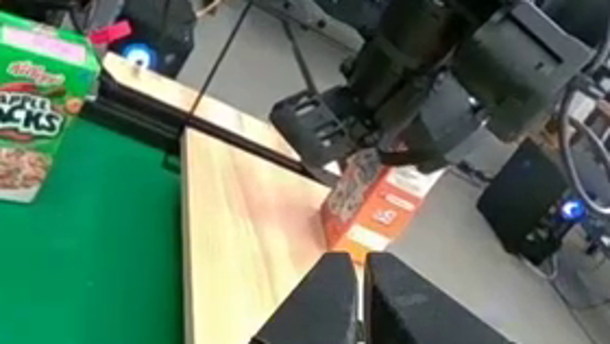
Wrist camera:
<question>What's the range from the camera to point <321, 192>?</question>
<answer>686 millimetres.</answer>
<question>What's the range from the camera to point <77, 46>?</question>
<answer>469 millimetres.</answer>
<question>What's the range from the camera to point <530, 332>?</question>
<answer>2797 millimetres.</answer>
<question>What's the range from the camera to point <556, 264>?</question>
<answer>3519 millimetres.</answer>
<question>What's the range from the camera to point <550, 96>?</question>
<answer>427 millimetres.</answer>
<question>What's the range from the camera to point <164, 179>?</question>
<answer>645 millimetres.</answer>
